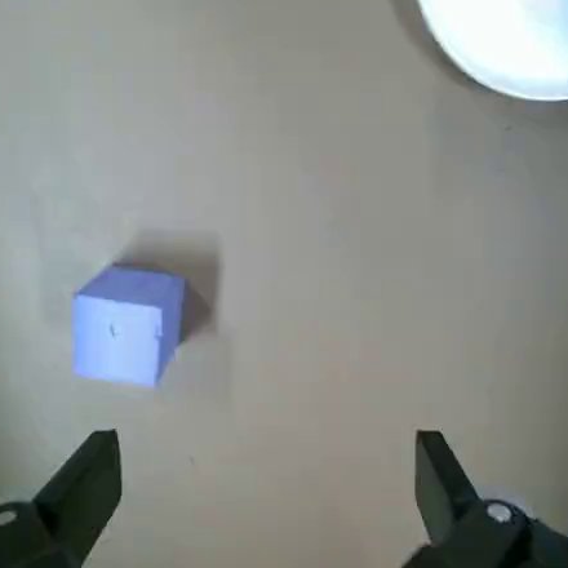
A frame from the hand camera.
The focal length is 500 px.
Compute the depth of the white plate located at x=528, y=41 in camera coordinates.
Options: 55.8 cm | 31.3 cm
31.3 cm
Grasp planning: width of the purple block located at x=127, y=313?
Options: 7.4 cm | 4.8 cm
7.4 cm
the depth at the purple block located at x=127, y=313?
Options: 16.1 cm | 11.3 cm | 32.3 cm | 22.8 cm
32.3 cm
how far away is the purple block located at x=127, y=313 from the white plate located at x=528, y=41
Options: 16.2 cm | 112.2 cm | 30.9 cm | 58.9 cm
30.9 cm
